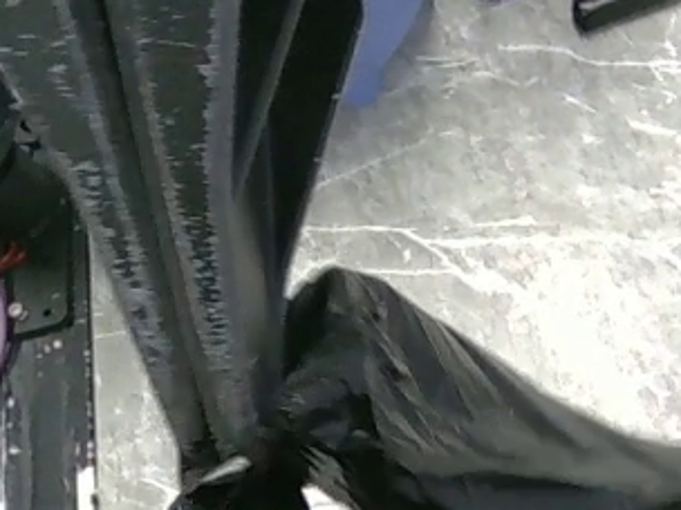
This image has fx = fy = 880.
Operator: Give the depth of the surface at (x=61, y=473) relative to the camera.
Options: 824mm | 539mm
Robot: 539mm
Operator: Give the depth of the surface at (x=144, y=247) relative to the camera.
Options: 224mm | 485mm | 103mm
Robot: 103mm
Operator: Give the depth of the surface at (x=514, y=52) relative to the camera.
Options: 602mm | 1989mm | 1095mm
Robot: 602mm
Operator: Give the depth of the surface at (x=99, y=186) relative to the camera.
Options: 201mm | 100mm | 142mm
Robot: 100mm
